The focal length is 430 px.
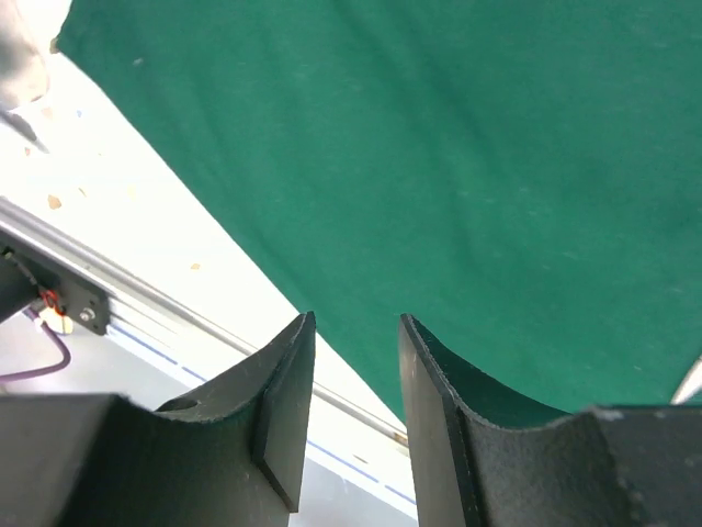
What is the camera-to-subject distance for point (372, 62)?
0.197 meters

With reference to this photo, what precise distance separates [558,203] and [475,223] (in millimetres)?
41

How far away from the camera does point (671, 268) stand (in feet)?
0.660

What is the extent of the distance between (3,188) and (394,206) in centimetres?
36.5

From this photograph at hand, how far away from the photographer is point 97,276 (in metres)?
0.404

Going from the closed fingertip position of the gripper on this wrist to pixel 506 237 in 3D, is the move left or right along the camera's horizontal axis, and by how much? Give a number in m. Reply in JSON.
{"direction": "right", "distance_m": 0.077}

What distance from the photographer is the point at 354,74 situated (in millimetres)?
204

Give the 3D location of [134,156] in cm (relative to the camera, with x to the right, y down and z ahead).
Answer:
(-15.5, -7.8, 29.4)

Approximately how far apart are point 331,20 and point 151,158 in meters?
0.164

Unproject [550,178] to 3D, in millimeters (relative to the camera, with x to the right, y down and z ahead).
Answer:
(88, -42, 198)

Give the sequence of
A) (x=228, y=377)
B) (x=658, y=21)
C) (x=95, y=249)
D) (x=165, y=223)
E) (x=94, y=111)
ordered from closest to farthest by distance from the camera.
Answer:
(x=228, y=377), (x=658, y=21), (x=94, y=111), (x=165, y=223), (x=95, y=249)

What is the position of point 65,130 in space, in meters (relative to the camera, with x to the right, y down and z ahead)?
(-0.210, -0.100, 0.304)

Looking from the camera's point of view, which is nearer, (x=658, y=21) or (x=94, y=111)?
(x=658, y=21)

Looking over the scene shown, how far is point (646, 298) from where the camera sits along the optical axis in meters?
0.214

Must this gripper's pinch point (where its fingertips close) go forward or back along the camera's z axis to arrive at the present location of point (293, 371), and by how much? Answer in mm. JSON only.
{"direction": "back", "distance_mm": 50}

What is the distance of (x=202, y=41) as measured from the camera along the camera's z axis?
0.223 meters

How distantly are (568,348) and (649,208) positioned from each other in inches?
3.73

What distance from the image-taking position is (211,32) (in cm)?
21.8

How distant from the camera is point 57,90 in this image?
0.936ft

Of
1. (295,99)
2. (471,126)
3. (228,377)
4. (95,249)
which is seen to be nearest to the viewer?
(228,377)

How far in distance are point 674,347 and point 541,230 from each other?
97mm

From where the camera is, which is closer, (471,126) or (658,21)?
(658,21)

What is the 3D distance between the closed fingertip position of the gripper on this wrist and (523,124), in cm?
11.7

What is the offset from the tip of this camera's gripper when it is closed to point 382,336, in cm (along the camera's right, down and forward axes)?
(1.7, 2.8, 15.2)

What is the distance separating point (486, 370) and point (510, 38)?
0.642 feet

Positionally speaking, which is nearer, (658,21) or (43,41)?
(658,21)

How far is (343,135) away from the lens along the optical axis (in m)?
0.225
